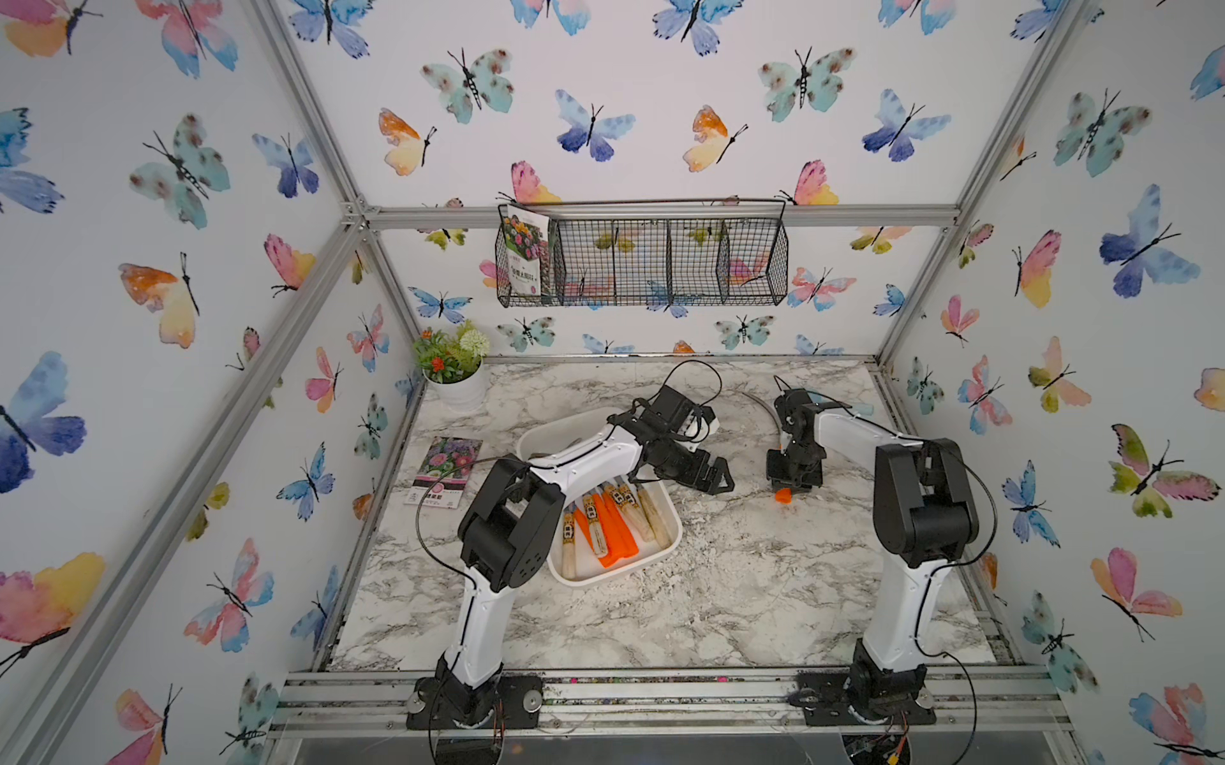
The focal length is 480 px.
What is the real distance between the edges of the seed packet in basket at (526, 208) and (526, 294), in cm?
15.9
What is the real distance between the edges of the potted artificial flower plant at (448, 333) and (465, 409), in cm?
18.0
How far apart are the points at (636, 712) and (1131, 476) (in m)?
0.768
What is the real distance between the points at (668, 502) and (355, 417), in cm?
67.5
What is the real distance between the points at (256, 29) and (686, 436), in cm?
89.4
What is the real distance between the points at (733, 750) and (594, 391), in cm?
75.1
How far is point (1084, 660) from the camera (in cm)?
71.5
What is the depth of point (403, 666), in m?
0.792
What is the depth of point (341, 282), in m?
0.863
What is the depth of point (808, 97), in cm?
81.6
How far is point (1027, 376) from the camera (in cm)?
81.3
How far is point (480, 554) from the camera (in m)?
0.540
